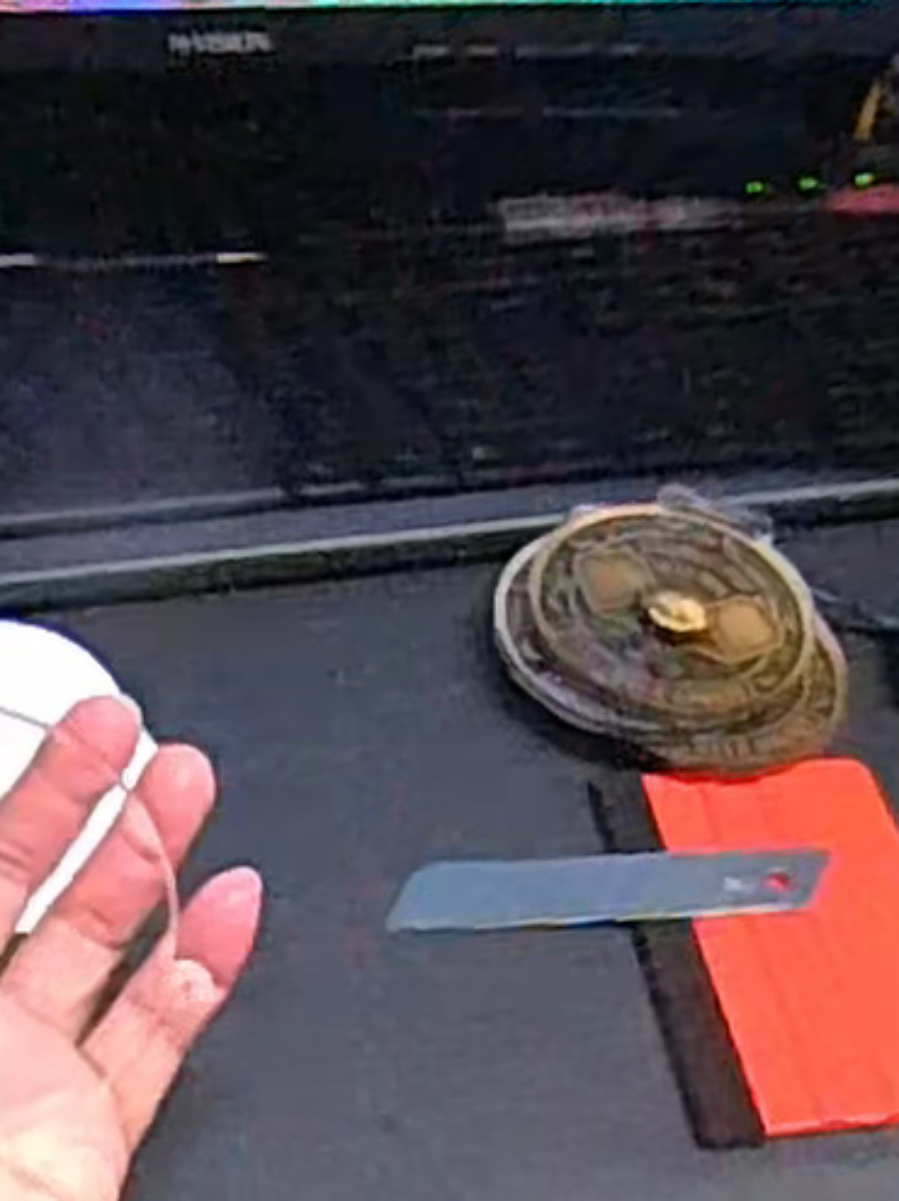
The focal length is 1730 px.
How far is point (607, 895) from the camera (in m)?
0.409
